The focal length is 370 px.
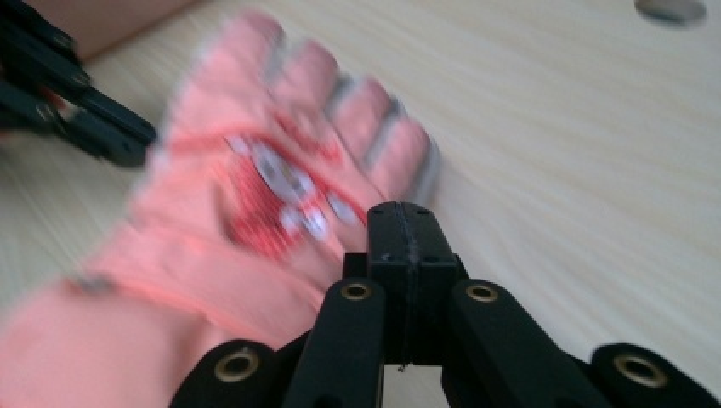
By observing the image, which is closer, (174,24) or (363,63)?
(363,63)

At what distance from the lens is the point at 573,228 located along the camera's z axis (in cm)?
19.5

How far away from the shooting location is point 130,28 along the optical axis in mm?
313

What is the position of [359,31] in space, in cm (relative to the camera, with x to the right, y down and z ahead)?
(0.0, -13.6, 29.0)

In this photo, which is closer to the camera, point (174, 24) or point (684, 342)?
point (684, 342)

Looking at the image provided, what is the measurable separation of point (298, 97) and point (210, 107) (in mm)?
44

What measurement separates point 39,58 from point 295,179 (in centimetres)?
14.9

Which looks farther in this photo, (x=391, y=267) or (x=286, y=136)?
(x=286, y=136)

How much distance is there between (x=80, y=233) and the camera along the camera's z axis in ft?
0.73

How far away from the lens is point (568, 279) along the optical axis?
182mm

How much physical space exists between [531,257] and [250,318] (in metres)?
0.14

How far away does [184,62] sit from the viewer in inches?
11.57

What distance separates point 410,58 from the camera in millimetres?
270

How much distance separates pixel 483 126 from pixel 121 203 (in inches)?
9.17

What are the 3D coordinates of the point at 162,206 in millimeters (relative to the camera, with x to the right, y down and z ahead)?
(-91, 1, 170)

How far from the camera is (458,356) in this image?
0.07 meters

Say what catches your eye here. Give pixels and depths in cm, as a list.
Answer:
- blurred glove [255, 196]: 16.2 cm

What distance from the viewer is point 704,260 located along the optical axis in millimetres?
180
